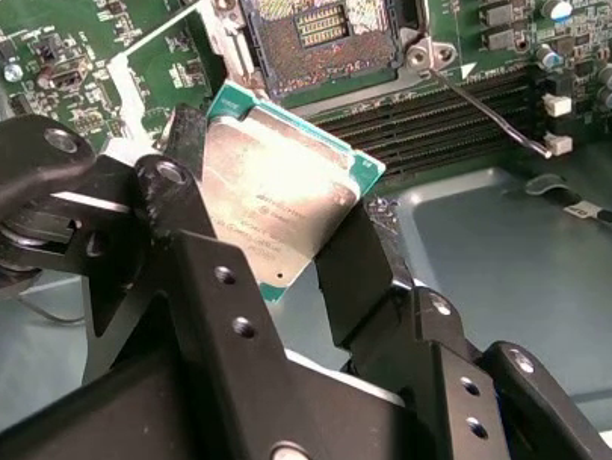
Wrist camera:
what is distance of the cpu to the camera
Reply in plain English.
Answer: 14.5 cm from the camera.
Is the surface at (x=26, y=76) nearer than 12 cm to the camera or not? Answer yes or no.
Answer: No
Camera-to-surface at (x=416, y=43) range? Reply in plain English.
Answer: Roughly 25.4 cm.
